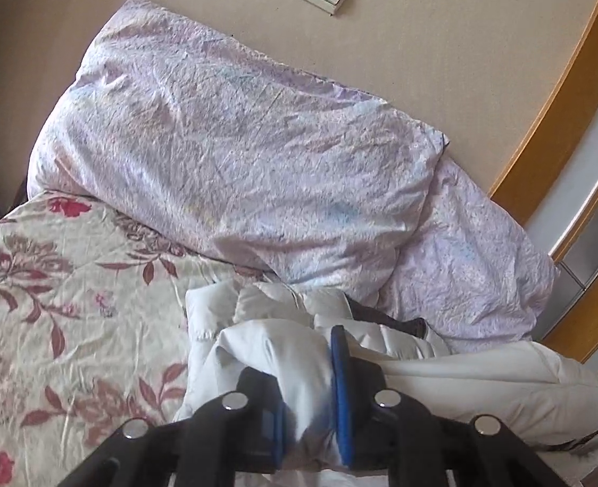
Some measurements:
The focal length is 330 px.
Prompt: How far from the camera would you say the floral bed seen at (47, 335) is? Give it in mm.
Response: 228

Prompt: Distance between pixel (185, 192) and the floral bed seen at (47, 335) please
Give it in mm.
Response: 261

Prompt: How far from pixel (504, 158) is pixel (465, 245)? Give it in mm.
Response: 274

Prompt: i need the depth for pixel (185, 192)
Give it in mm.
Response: 424

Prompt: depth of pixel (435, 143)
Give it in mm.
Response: 555

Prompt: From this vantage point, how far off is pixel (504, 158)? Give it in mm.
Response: 637

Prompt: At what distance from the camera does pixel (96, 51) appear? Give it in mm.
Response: 388

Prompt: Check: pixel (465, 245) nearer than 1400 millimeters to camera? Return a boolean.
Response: true

